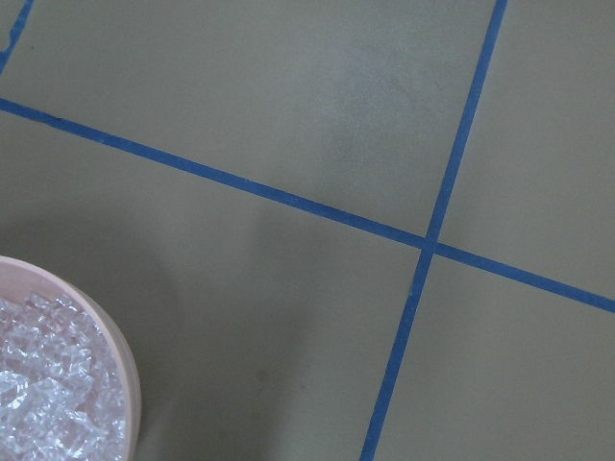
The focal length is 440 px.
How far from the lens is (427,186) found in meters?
0.374

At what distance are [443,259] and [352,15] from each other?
232 mm

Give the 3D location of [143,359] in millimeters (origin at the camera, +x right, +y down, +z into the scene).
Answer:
(-129, 102, 347)

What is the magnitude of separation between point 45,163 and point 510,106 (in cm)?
40.1

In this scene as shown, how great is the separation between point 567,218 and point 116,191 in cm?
37.7

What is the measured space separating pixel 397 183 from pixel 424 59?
0.118 metres

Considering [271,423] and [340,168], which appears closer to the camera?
[271,423]

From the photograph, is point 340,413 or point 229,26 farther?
point 229,26

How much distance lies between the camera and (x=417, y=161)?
0.378 m

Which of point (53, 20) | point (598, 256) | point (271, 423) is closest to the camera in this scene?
point (271, 423)

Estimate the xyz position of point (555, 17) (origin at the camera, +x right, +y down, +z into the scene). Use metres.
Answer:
(0.225, -0.193, 0.403)

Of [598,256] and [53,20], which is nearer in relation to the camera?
[598,256]

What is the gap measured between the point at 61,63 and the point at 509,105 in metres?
0.393

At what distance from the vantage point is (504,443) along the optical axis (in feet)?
1.119

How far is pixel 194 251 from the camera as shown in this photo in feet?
1.187

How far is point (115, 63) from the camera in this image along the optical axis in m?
0.388

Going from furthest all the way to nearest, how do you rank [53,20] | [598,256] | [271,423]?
1. [53,20]
2. [598,256]
3. [271,423]

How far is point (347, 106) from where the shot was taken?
385 millimetres

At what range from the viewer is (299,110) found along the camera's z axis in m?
0.384

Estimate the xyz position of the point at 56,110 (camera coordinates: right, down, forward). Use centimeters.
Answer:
(-21.6, -10.1, 38.0)

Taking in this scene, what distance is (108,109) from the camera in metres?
0.381

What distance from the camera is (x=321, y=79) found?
38.9cm

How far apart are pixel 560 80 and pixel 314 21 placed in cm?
22.5
